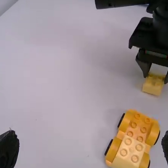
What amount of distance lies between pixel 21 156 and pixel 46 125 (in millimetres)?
61

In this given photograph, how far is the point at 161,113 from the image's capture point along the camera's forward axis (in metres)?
0.259

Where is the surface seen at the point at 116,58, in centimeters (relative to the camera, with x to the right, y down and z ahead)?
(7.2, -5.7, 32.9)

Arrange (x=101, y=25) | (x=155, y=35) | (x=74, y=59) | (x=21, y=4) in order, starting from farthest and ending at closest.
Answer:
(x=21, y=4) > (x=101, y=25) > (x=74, y=59) > (x=155, y=35)

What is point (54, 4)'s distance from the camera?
0.450 m

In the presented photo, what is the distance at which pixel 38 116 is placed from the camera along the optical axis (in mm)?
276

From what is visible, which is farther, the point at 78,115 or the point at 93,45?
the point at 93,45

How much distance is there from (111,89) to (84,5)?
28.8 cm

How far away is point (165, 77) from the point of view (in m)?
0.267

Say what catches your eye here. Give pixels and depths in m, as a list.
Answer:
- paler brick (127,155): 0.196 m
- yellow block (152,87): 0.264 m

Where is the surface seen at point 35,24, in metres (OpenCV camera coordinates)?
(-0.133, -0.161, 0.410)

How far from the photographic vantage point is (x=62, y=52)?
1.151 ft

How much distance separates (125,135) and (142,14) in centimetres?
33.4

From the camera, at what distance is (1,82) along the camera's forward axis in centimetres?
32.2

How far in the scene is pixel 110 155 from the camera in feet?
0.678

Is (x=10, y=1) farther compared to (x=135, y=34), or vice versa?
(x=10, y=1)

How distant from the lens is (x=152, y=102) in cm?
27.0
